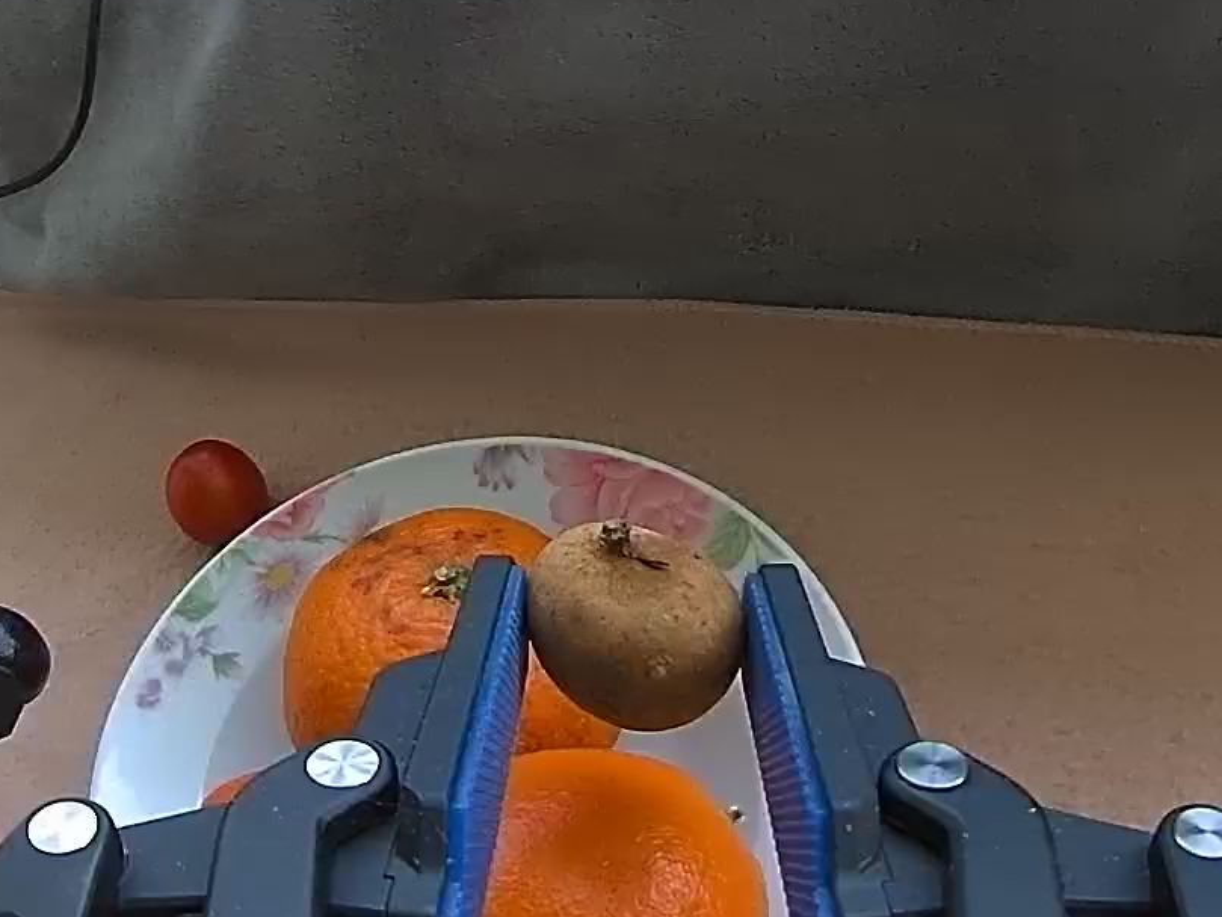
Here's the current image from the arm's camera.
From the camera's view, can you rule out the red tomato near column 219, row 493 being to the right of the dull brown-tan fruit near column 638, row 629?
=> Yes.
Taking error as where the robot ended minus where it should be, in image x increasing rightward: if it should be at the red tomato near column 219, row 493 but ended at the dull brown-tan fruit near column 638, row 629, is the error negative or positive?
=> Positive.
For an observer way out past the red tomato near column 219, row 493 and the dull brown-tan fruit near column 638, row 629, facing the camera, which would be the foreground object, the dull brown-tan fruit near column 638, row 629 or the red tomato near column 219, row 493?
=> The red tomato.
